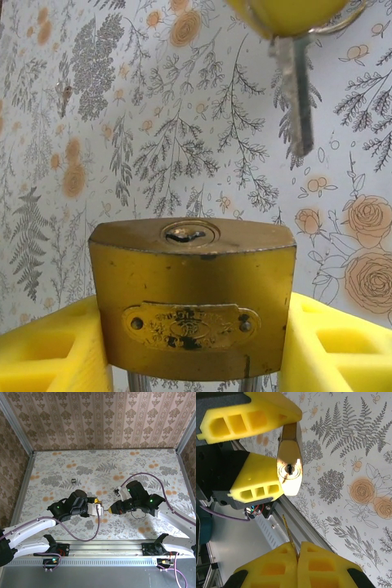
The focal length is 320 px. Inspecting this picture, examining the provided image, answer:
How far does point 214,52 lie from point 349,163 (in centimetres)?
16.7

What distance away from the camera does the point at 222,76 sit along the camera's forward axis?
29.3 centimetres

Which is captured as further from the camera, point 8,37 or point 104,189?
point 8,37

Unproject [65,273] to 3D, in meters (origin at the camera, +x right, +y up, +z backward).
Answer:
(-0.157, -0.093, -0.377)

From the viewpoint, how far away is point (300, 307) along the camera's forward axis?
0.08 m

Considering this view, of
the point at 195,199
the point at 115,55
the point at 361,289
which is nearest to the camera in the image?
the point at 361,289

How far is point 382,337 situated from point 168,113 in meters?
0.29

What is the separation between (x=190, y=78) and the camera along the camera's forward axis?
0.31 metres

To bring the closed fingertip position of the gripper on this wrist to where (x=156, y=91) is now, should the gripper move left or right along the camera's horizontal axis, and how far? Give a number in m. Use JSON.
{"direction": "left", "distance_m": 0.043}

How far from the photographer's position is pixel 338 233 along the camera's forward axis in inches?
8.56

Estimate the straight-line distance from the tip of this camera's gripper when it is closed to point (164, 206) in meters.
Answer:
0.22

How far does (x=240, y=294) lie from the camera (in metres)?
0.07

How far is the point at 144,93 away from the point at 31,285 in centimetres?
28.9

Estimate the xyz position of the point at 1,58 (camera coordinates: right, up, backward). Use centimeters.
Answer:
(-37.1, 26.2, -59.4)

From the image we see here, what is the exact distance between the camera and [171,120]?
0.32 m

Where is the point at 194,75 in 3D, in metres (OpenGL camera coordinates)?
(-0.002, 0.119, -0.313)

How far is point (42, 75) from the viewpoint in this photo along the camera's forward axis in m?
0.49

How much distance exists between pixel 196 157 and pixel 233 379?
0.23 meters

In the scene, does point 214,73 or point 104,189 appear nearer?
point 214,73

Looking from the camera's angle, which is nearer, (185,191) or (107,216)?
(185,191)

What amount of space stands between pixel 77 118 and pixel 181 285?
39.7cm

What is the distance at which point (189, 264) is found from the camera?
0.07 metres

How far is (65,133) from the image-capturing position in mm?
426

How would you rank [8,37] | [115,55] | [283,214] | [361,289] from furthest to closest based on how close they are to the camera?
[8,37]
[115,55]
[283,214]
[361,289]

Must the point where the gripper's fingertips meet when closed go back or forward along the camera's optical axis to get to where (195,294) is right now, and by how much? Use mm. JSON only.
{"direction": "back", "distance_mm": 23}

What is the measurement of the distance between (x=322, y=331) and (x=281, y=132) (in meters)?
0.20

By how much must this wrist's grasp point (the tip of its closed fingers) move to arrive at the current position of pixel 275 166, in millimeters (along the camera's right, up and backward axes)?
(62, 58, -157)
